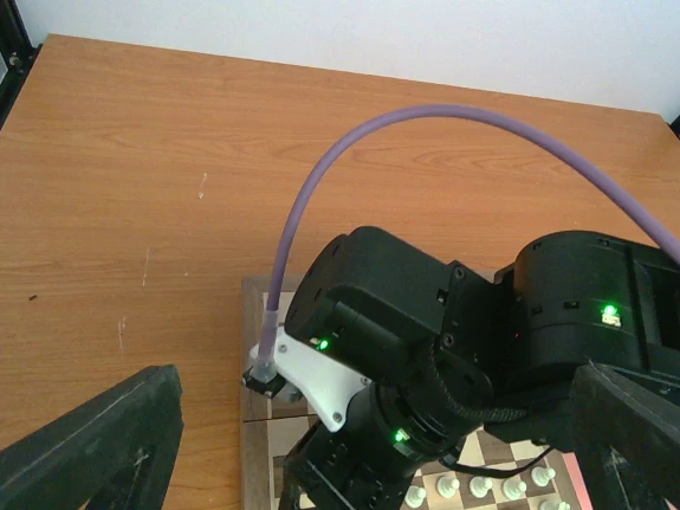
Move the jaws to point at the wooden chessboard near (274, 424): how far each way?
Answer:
85 mm to the left, 237 mm down
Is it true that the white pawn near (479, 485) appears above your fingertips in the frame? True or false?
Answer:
False
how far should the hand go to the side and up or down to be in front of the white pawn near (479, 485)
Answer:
88 mm to the right, 292 mm down
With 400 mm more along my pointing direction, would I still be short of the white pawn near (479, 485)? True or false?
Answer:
False
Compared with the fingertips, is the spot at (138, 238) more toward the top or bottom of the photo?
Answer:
Top
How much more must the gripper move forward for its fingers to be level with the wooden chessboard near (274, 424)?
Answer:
Around 207 mm
